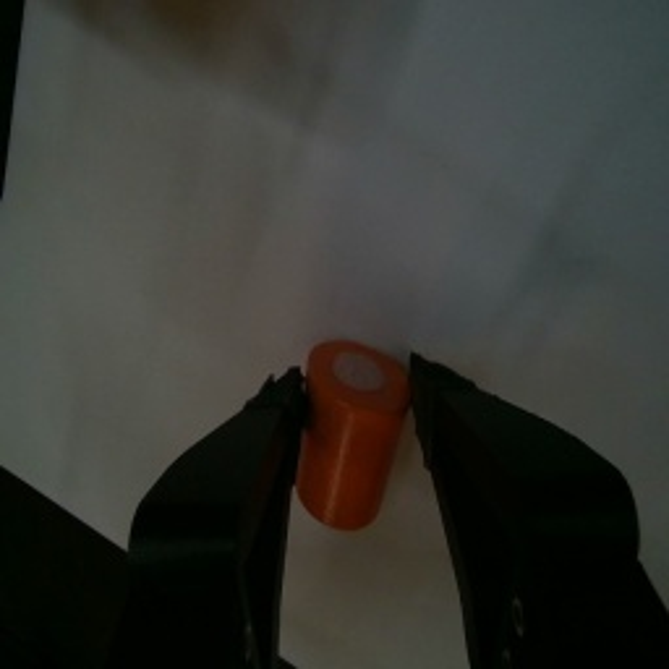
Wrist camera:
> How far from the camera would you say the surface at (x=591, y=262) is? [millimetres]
137 mm
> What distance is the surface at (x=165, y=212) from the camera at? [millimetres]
161 mm
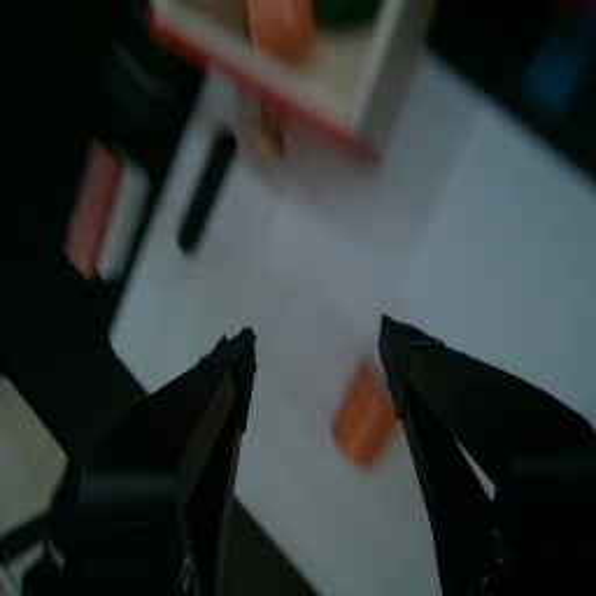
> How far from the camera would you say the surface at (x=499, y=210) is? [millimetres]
217 mm
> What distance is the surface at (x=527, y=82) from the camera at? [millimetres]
208 mm
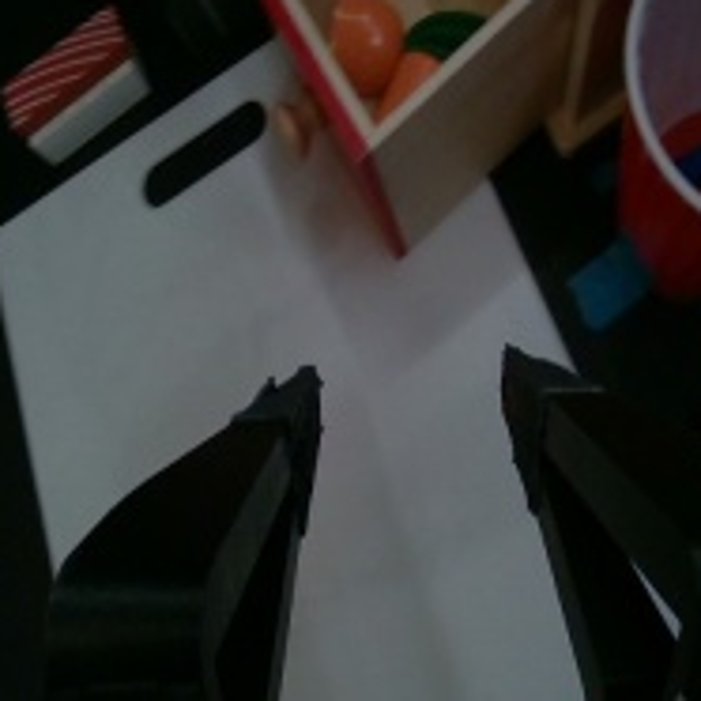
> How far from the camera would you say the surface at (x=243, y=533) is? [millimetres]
87 mm
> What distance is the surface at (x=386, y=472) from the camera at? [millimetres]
283 mm
